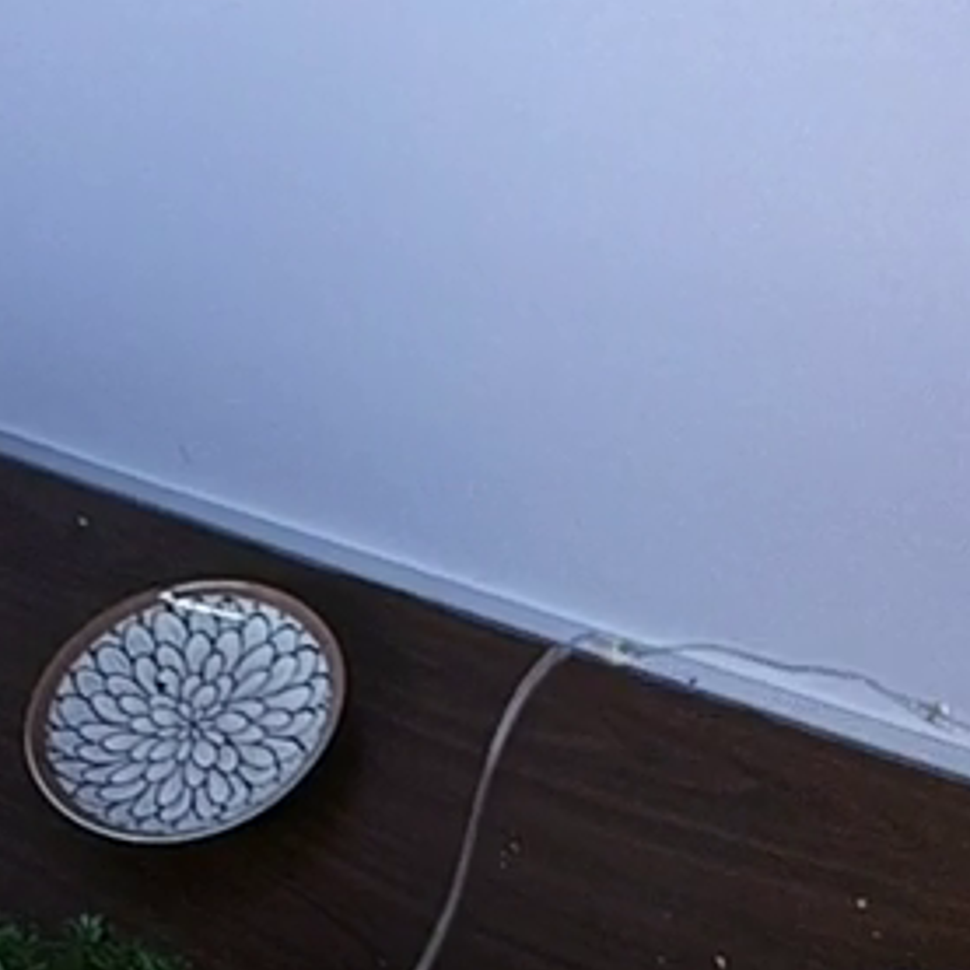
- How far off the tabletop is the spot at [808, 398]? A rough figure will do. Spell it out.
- eight inches
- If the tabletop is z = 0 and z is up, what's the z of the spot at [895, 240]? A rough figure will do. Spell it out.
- twelve inches
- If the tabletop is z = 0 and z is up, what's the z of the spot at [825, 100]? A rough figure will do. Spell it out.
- fifteen inches
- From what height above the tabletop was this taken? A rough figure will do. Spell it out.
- twenty-three inches
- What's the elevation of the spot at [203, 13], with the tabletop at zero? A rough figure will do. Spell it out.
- fifteen inches
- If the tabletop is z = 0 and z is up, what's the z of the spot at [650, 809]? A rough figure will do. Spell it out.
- zero inches
